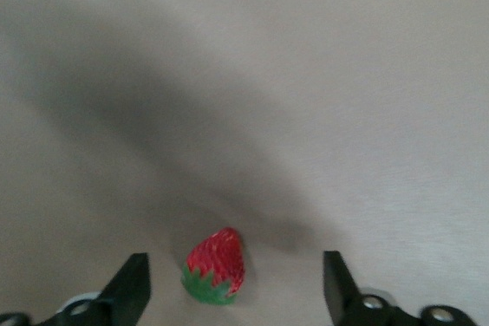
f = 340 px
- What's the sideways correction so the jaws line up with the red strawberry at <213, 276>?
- Around 11 millimeters to the left.
